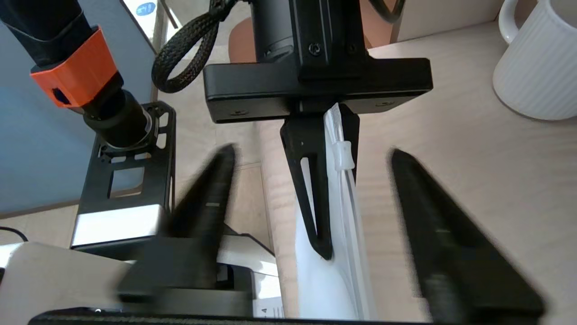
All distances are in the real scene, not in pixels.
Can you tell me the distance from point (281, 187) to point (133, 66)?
4.655ft

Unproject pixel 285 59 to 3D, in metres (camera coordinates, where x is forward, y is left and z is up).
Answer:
(0.159, 0.004, 0.057)

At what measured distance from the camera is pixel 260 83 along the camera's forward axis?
0.15 m

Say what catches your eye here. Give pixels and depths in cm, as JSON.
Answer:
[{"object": "bag", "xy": [327, 286], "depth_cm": 16.3}]

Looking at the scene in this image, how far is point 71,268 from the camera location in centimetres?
26.8

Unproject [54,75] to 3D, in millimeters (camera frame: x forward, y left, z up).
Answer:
(361, 301, 112)

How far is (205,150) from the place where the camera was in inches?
51.55

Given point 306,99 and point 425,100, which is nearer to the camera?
point 306,99

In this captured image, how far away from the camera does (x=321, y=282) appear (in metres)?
0.17

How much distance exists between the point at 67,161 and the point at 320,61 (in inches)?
44.84

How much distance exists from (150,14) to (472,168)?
2041mm

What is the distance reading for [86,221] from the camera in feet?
1.52

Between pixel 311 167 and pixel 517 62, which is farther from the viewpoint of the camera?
pixel 517 62

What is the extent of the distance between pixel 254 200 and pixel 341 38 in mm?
1031

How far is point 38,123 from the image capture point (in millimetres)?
813

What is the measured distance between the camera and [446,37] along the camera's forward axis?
14.24 inches

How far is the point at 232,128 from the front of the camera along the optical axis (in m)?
1.35

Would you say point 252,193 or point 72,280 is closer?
point 72,280
